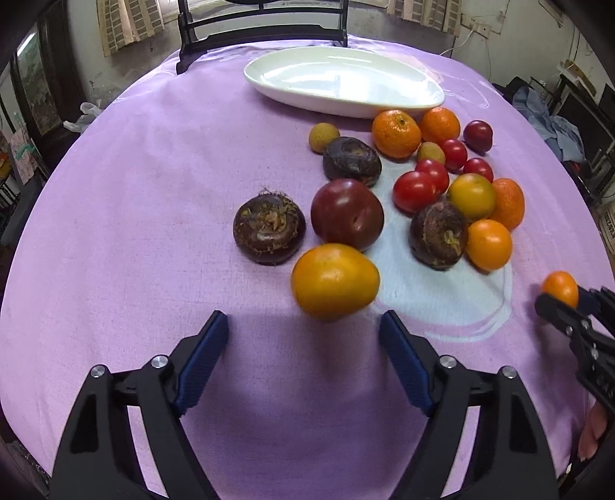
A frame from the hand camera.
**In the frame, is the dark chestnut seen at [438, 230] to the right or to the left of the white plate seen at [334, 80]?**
right

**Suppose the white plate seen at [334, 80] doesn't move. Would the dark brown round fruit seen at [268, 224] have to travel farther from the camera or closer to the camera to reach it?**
farther

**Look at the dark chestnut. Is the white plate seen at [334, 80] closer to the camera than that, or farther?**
farther

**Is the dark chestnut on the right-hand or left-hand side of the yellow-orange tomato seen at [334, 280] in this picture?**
right

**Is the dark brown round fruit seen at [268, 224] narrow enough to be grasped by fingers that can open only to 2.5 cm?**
nope

